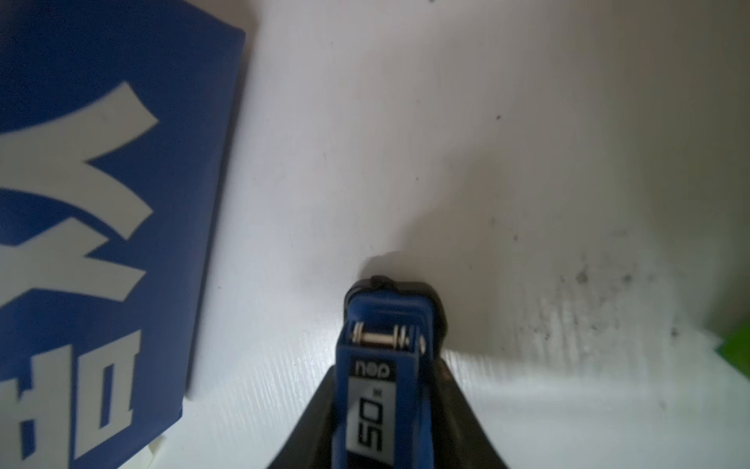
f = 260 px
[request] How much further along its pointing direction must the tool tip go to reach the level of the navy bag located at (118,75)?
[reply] ~0.8 in.
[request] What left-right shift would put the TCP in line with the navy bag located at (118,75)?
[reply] Left: 3.0 in.
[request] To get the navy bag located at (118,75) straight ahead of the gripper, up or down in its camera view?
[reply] Up.
